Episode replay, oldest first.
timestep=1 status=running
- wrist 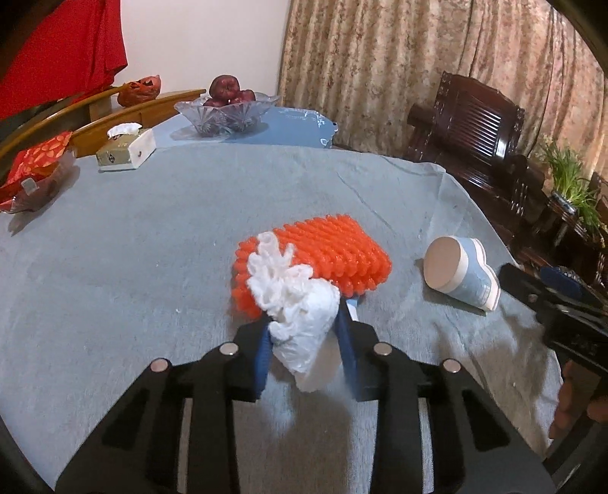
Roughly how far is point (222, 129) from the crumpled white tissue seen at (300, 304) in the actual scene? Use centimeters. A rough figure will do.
50 centimetres
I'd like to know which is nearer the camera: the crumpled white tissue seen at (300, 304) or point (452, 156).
the crumpled white tissue seen at (300, 304)
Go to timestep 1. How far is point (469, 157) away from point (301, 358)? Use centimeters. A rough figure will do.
181 centimetres
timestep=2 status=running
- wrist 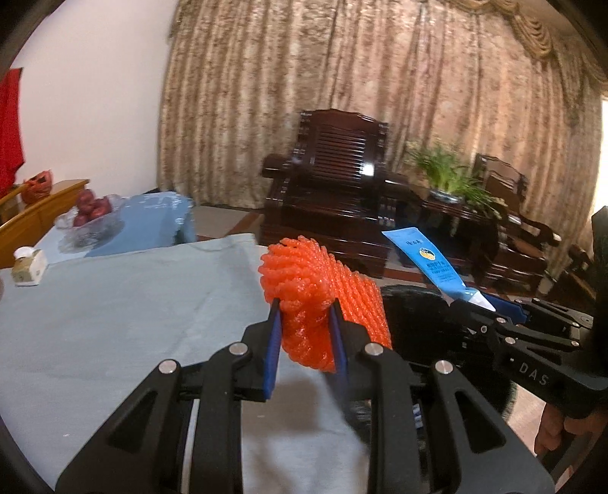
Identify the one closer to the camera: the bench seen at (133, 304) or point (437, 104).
the bench seen at (133, 304)
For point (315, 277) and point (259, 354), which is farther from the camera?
point (315, 277)
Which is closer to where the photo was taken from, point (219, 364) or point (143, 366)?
point (219, 364)
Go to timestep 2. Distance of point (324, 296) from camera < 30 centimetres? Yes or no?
yes
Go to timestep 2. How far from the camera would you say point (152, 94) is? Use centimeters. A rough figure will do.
160 centimetres
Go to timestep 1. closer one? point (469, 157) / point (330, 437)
point (330, 437)
